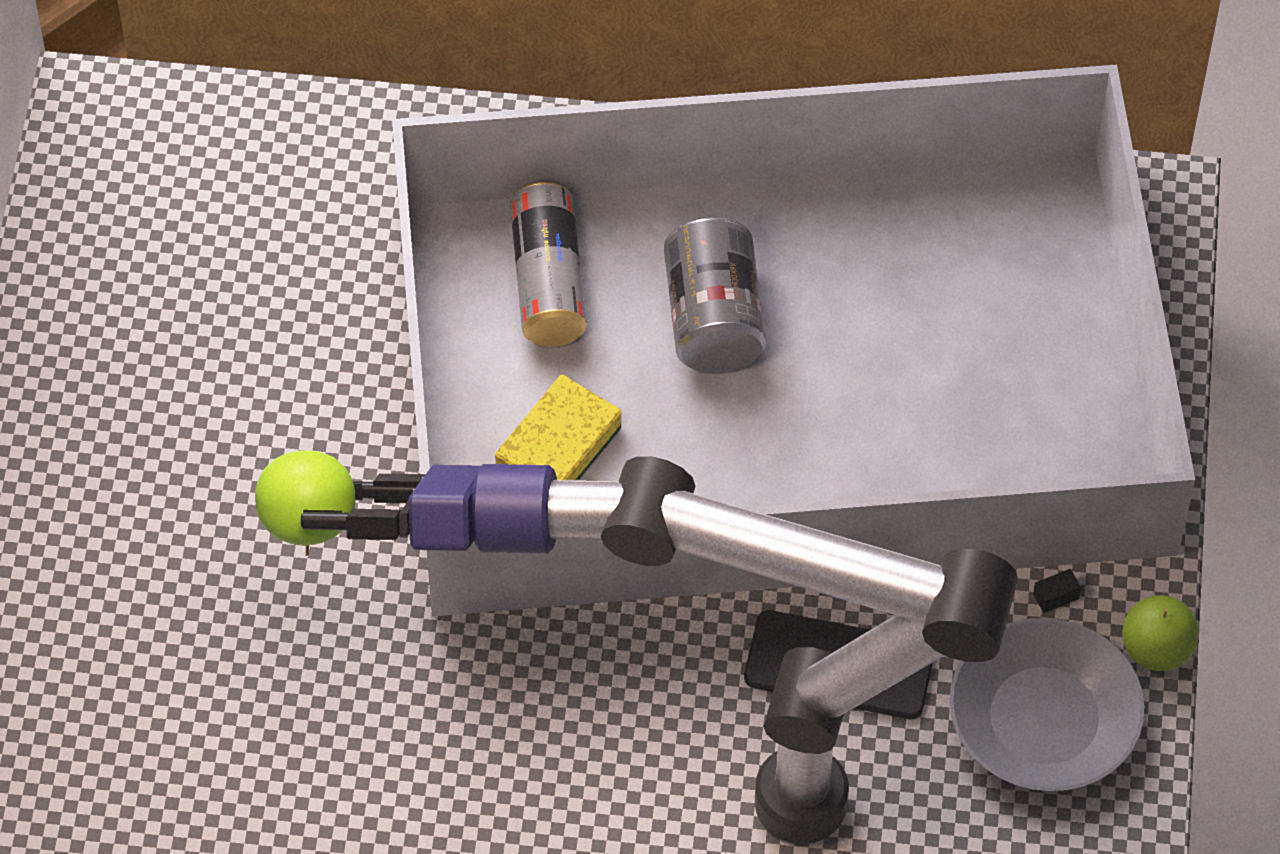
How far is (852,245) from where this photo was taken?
3574 mm

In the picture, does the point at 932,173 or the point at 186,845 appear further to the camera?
the point at 932,173

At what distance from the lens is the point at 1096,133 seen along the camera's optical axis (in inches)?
141.62

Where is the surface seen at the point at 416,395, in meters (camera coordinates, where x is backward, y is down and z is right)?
(-3.358, -0.025, -0.176)

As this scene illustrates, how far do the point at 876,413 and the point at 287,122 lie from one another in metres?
0.574

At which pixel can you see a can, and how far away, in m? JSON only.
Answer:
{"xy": [714, 295], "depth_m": 3.459}

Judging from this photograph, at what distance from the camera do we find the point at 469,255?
356.7cm

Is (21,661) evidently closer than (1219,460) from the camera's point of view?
Yes

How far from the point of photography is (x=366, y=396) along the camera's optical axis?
137.73 inches

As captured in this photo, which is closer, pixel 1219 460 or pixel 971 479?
pixel 971 479

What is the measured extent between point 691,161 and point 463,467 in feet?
1.784

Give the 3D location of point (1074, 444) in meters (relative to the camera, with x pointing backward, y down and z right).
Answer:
(-3.474, 0.014, 0.354)

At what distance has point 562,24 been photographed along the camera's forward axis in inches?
160.64

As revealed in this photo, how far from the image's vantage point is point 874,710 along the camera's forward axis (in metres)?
3.345

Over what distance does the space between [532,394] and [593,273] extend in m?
0.129

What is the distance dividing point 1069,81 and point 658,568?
550mm

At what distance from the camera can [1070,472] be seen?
346.0 centimetres

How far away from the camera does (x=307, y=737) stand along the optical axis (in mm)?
3336
